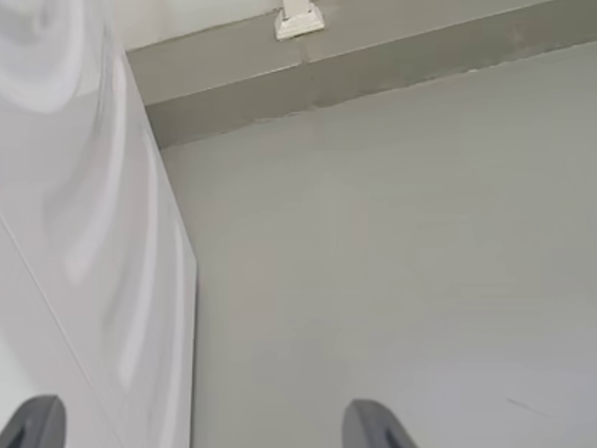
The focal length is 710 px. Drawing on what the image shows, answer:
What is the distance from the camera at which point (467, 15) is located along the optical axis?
1010mm

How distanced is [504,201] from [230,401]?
362mm

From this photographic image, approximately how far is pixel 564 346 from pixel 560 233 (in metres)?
0.154

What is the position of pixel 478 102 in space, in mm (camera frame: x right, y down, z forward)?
(224, -149, 961)

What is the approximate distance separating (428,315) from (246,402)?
0.185 meters

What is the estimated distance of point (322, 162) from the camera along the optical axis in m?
0.926

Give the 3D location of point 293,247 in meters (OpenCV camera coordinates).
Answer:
(-0.005, 0.028, 0.793)

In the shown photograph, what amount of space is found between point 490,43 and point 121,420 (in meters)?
0.790

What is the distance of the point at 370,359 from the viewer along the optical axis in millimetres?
633

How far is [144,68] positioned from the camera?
106.1 centimetres

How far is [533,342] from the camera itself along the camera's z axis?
614 mm

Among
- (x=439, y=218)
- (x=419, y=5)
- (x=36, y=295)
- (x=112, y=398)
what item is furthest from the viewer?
(x=419, y=5)

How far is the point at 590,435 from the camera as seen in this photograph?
52.8 cm

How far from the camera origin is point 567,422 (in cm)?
54.1

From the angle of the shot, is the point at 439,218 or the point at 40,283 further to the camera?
the point at 439,218

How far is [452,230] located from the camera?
0.763m

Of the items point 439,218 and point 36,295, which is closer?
point 36,295

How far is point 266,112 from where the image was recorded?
102.5 cm

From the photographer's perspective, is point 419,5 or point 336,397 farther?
point 419,5

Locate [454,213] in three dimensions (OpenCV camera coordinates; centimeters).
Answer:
(16.3, -0.8, 78.8)

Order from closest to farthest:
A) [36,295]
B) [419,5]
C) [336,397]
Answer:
1. [36,295]
2. [336,397]
3. [419,5]

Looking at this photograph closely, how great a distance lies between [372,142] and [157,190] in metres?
0.385

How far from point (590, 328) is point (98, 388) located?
0.415m
